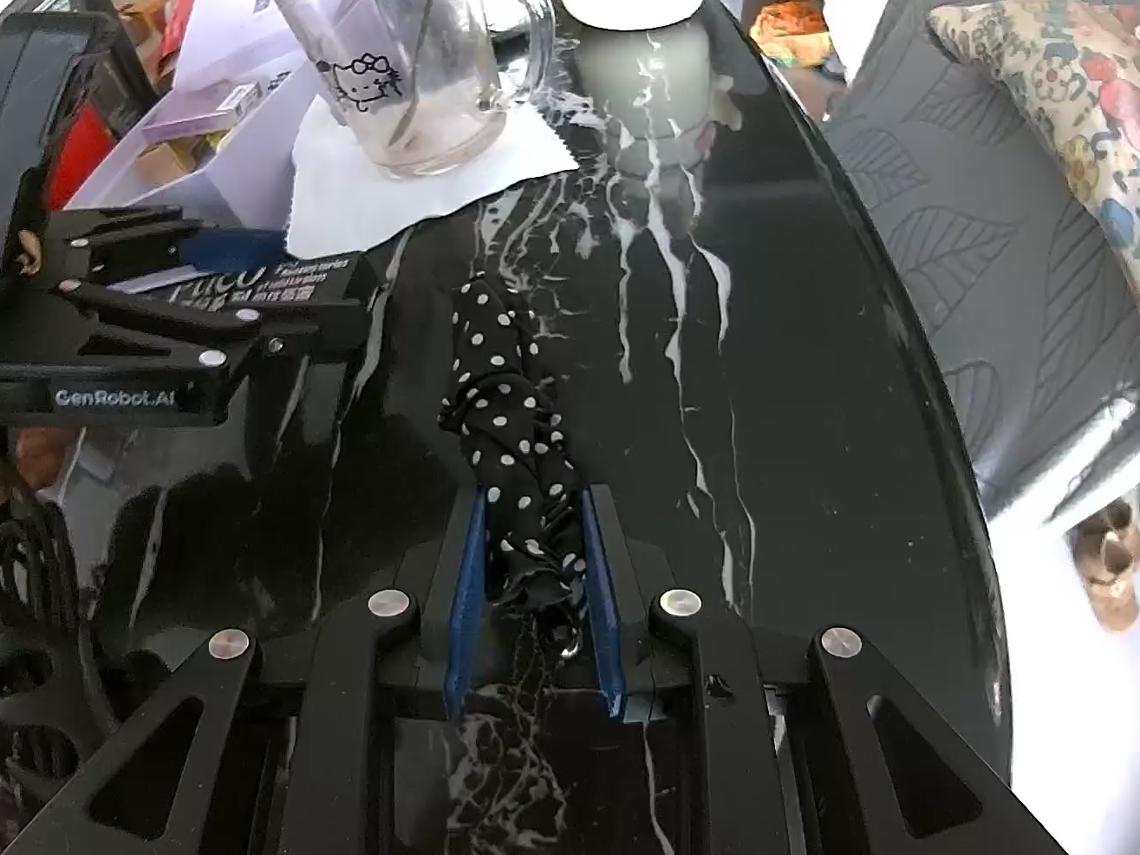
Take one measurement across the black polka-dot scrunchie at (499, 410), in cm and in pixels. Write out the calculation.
True size ≈ 2.3 cm
Opposite edges: (466, 458), (562, 431)
Apparent size = √((562 − 466)² + (458 − 431)²) = 100 px
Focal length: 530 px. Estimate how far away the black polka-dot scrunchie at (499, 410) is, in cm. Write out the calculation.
Distance from the camera = focal length × true size ÷ apparent size = 530 × 2.3 ÷ 100 = 12.2 cm
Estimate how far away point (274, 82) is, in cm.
35.1
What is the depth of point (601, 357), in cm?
15.7
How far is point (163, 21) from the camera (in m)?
0.466
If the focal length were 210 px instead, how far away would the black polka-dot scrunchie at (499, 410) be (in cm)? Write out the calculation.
Distance from the camera = focal length × true size ÷ apparent size = 210 × 2.3 ÷ 100 = 4.8 cm
